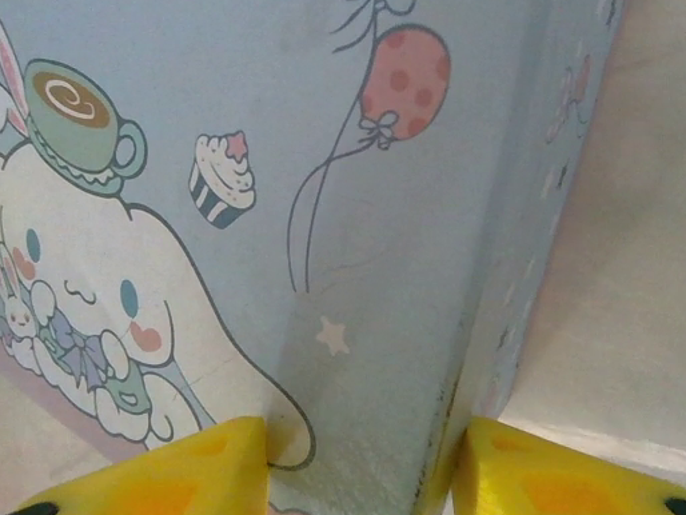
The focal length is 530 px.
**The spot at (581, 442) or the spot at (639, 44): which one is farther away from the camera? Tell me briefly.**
Looks like the spot at (581, 442).

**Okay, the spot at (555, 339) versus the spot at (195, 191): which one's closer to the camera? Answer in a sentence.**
The closer one is the spot at (195, 191).

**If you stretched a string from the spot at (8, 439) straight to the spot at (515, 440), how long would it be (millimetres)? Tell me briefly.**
roughly 373mm

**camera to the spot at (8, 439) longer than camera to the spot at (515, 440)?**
Yes

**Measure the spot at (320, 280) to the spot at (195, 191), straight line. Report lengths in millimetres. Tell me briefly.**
About 28mm apart.

